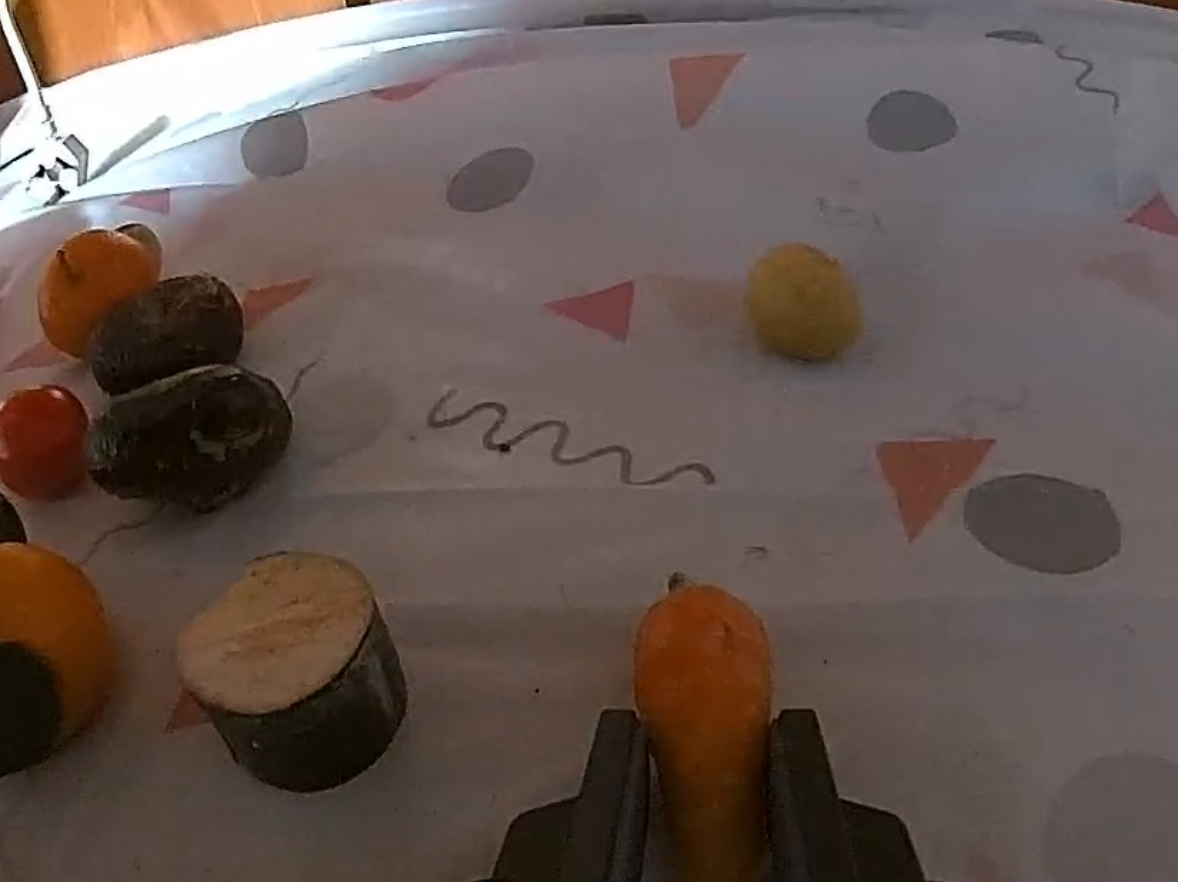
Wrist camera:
1. A person stands opposite the camera, facing it. Is 'reach left from the carrot' the right advice for getting the small red fruit at (37,430)?
no
2. If y grows downward from the top of the photo, does the carrot have a smaller y than the small red fruit at (37,430)?
no
3. Cutting a taut straight cable from the camera to each object, which object, the carrot or the small yellow fruit at (798,294), gets the longer cable?
the small yellow fruit
4. Which way should the gripper drift, right or left, to bump into the small red fruit at (37,430)?
left
5. If you moved straight from the lens to each object at the same pace, which trip, to the carrot or the small yellow fruit at (798,294), would be quicker?
the carrot
6. Reading the photo row by row from the bottom, which of the carrot or the small red fruit at (37,430) would you reach first?
the carrot
